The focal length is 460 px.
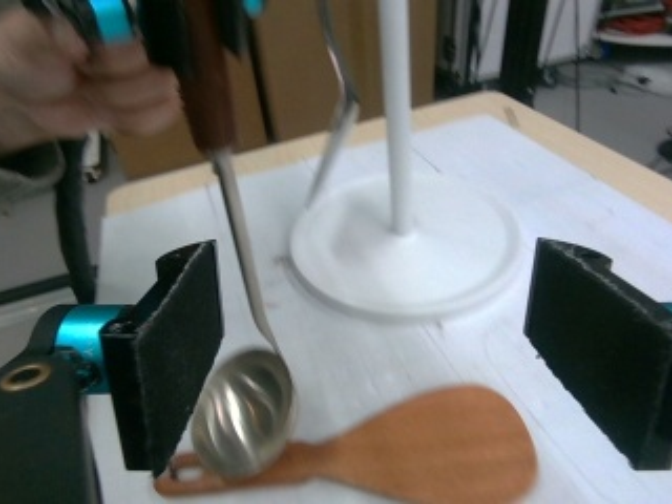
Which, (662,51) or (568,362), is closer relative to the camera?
(568,362)

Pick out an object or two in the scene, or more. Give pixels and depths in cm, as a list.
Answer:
- blade (450, 446): 26.7 cm

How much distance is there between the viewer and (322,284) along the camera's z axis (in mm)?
377

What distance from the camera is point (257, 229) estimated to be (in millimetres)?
464

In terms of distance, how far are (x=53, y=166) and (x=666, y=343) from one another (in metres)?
0.319

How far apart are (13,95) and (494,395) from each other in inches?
12.52

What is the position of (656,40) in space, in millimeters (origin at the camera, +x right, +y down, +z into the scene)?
(1599, -1056, 2292)

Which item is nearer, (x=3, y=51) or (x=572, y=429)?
(x=3, y=51)

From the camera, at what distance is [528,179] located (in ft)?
1.594

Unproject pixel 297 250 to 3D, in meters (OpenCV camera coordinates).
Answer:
(-0.036, -0.001, 0.414)

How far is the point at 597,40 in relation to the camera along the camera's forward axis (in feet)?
8.000

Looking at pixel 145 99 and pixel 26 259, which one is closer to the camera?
pixel 145 99

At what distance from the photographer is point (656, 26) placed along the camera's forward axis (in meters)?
2.406

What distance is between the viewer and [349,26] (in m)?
1.611

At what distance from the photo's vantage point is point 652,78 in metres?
2.244

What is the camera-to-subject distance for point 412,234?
16.44 inches

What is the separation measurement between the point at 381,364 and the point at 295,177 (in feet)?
0.932

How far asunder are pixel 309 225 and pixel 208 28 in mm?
304
